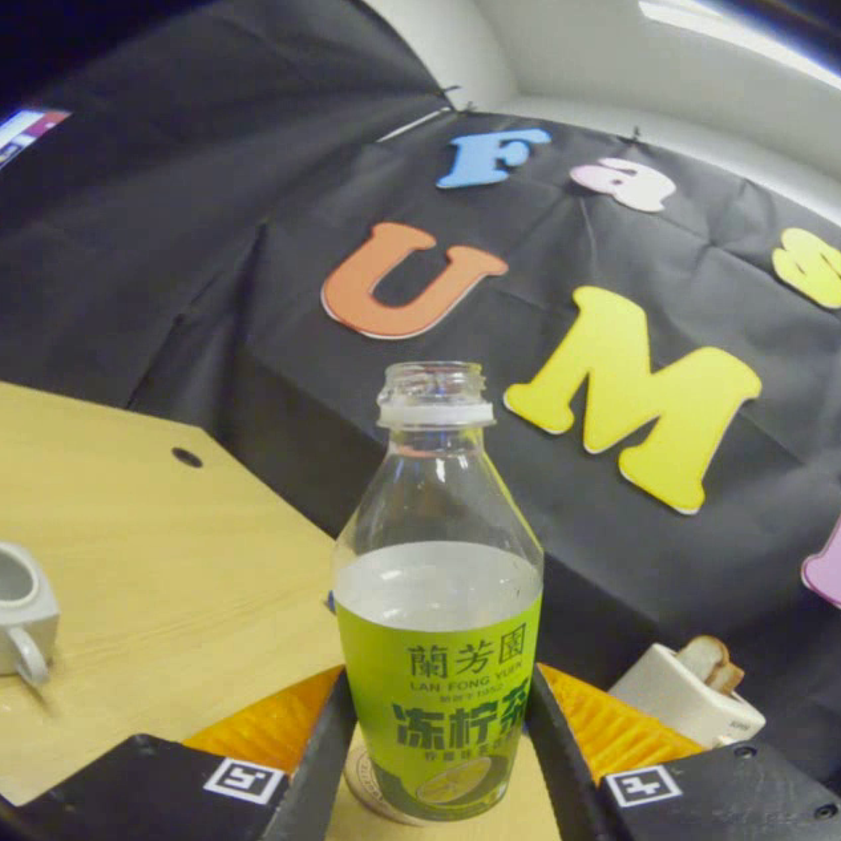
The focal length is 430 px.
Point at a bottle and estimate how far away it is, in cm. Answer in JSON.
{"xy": [437, 550], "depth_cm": 9.3}
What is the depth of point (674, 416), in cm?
57.0
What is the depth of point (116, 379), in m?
0.638
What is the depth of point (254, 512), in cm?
54.7
